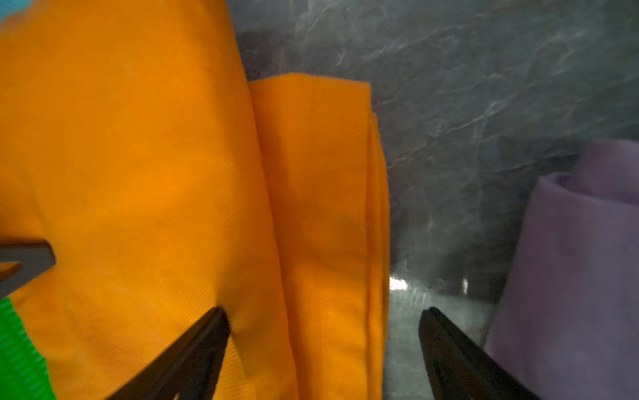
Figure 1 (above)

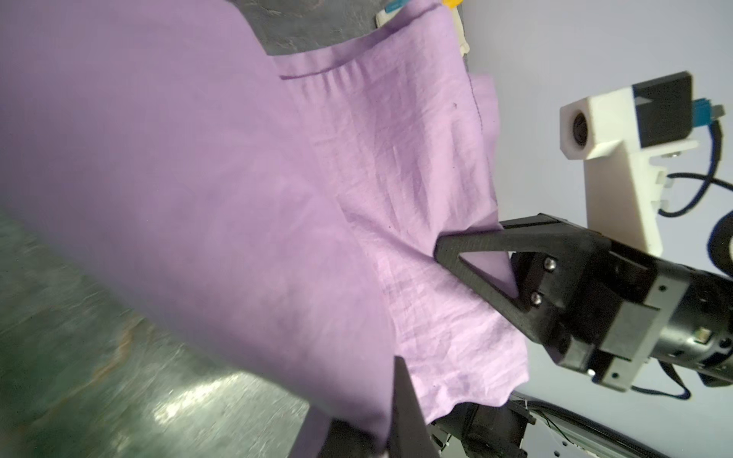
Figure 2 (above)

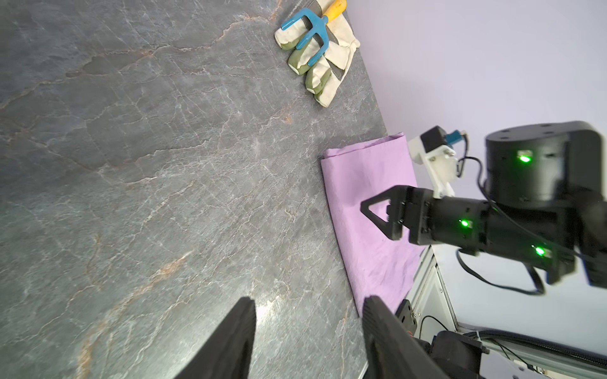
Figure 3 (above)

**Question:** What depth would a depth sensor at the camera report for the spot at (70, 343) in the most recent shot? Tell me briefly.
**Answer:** Estimated at 161 millimeters.

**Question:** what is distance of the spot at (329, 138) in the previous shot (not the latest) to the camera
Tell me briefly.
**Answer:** That's 123 millimeters.

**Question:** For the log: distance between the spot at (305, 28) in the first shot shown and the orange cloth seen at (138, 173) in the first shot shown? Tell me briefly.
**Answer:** Straight line: 93 millimeters.

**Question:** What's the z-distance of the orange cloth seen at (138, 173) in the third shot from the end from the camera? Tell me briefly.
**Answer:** Looks like 95 millimeters.

